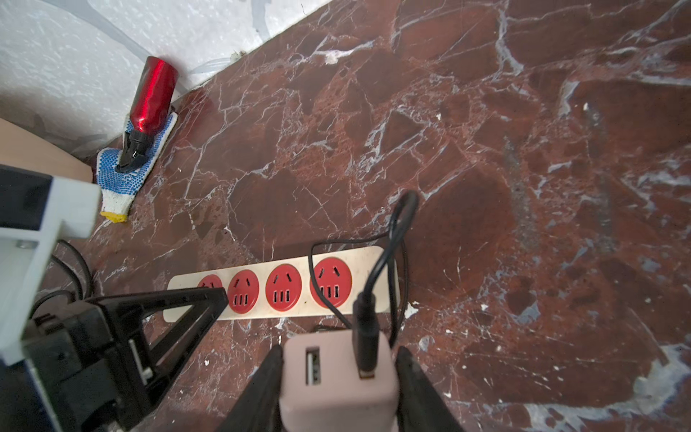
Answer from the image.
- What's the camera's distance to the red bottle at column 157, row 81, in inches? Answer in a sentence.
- From the lens, the red bottle at column 157, row 81 is about 15.9 in away.
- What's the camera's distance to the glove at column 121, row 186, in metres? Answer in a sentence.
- From the viewpoint of this photo, the glove at column 121, row 186 is 0.423 m away.
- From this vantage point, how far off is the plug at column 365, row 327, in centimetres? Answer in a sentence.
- The range from the camera to the plug at column 365, row 327 is 7.1 cm.
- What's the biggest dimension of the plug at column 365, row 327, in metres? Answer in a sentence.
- End to end, the plug at column 365, row 327 spans about 0.025 m.
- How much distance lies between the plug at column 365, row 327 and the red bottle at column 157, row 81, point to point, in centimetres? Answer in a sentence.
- The estimated distance from the red bottle at column 157, row 81 to the plug at column 365, row 327 is 51.5 cm.
